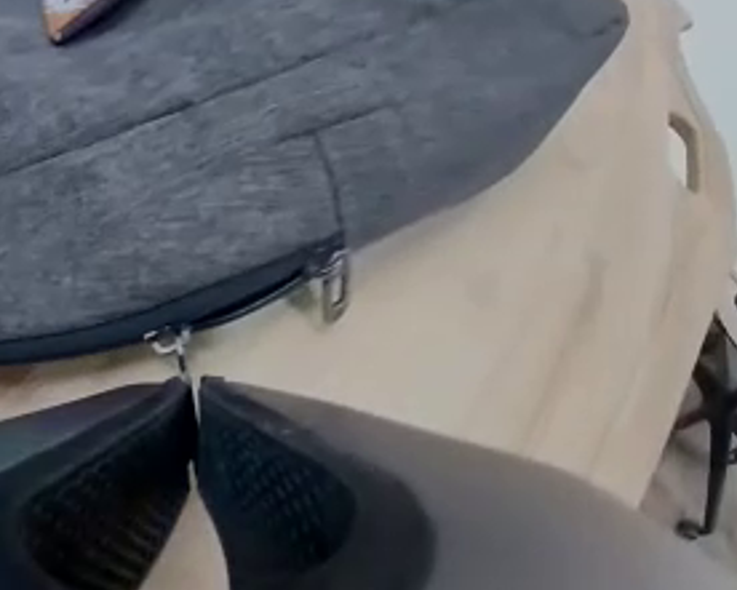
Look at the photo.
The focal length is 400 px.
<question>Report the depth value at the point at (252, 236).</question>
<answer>10.8 cm</answer>
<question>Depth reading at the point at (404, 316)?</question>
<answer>15.5 cm</answer>
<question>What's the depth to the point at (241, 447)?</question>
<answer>9.1 cm</answer>
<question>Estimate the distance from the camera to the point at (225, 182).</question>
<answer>10.9 cm</answer>
